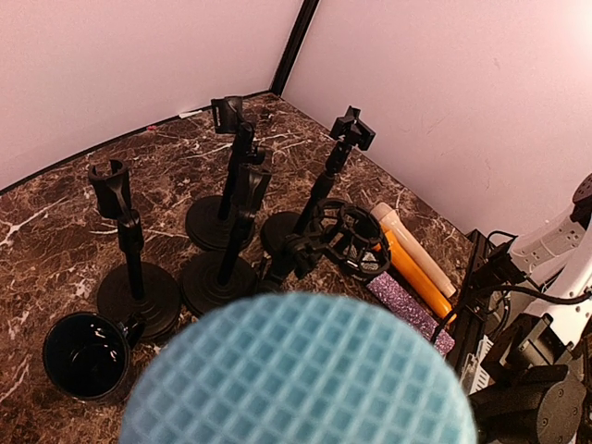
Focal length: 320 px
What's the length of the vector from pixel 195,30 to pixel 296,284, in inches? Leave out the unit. 21.0
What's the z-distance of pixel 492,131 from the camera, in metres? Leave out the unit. 0.640
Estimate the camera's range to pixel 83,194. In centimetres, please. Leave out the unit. 44.1
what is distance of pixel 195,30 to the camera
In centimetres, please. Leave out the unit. 55.1
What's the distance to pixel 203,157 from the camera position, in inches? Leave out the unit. 23.4
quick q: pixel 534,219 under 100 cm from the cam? yes
